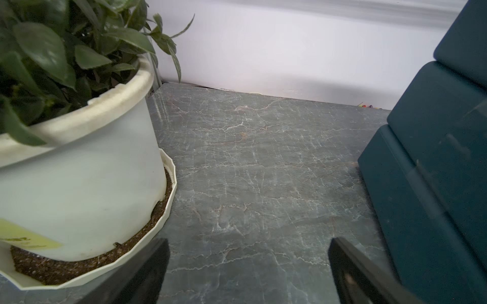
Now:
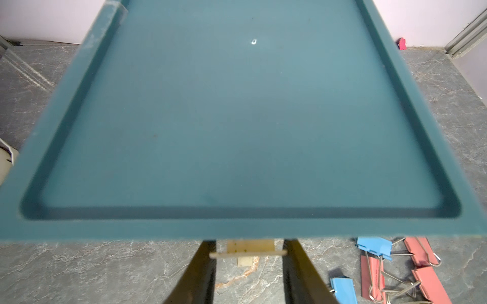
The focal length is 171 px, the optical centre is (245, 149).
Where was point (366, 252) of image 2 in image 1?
out of view
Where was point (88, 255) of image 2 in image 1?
out of view
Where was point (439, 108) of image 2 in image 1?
out of view
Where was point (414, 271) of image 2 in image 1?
out of view
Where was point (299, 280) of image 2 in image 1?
on the gripper
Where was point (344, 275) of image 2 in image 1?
out of view
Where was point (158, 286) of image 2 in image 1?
out of view
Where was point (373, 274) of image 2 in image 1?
out of view
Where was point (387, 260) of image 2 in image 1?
out of view
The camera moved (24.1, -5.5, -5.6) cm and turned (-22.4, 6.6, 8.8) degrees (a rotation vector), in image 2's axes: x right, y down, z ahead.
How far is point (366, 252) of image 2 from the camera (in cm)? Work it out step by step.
Match in image 1: out of view, so can't triangulate
Depth by eye ≈ 25.3 cm
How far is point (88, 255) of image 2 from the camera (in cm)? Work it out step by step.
Match in image 1: out of view, so can't triangulate
Depth by eye ≈ 23.6 cm
